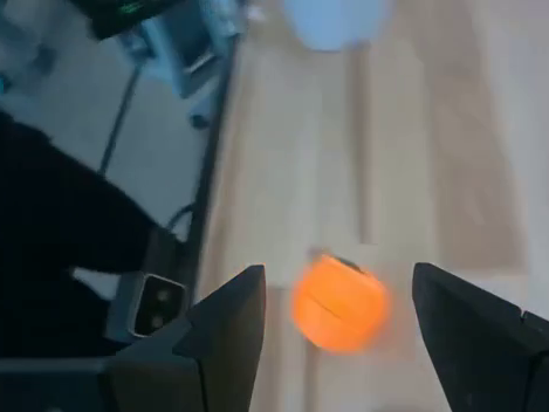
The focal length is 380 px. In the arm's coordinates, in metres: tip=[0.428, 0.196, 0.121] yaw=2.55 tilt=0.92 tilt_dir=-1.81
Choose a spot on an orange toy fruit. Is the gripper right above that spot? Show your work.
Orange toy fruit: pixel (341, 296)
Going straight down, the gripper lands at: (420, 345)
Error right in the picture ≈ -0.031 m
Error up in the picture ≈ 0.020 m
Picture right, in the arm's axes = (cos(yaw), sin(yaw)) = (cos(2.55), sin(2.55)) = (-0.830, 0.558)
Picture up, in the arm's axes = (-sin(yaw), cos(yaw)) = (-0.558, -0.830)
Move = error right · picture right + error up · picture up = -0.031 · (-0.830, 0.558) + 0.020 · (-0.558, -0.830) = (0.015, -0.034) m
Target = tip + move = (0.428, 0.196) + (0.015, -0.034) = (0.443, 0.162) m
Distance to move = √(0.015² + (-0.034)²) = 0.037 m
Lined up (within 0.02 m)? 0.037 ≥ 0.02, so no
